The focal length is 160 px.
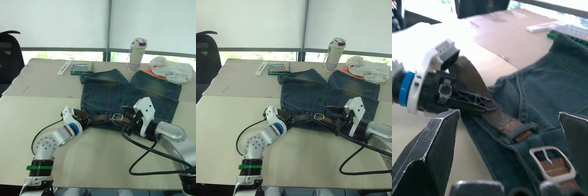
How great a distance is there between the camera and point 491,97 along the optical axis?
0.845ft

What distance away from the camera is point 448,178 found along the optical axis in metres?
0.080

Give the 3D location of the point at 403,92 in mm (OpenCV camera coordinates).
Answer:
(-105, -7, 202)

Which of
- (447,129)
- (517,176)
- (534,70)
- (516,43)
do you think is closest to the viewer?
(447,129)

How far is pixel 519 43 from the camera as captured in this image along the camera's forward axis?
18.45 inches

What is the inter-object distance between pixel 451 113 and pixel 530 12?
82.0 cm

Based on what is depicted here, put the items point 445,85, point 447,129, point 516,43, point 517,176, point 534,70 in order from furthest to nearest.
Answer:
point 516,43 → point 534,70 → point 445,85 → point 517,176 → point 447,129

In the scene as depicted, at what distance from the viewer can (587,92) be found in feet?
0.955

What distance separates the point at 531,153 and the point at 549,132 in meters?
0.053

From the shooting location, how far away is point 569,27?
0.528 m

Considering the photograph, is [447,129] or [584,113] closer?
[447,129]

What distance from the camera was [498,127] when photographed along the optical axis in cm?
22.0

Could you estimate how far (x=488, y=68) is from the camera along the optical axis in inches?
14.36

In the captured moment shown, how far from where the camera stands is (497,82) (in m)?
0.309

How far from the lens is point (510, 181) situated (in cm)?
17.3

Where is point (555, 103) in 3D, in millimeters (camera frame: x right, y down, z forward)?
(114, 9, 271)

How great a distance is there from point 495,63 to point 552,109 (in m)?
0.182

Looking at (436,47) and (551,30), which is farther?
(551,30)

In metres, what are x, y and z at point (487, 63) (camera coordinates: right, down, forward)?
(-0.005, -0.083, 0.381)

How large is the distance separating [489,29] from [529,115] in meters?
0.430

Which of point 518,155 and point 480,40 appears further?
point 480,40

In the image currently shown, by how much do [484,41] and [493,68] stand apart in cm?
15.8

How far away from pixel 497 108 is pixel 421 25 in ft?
1.733
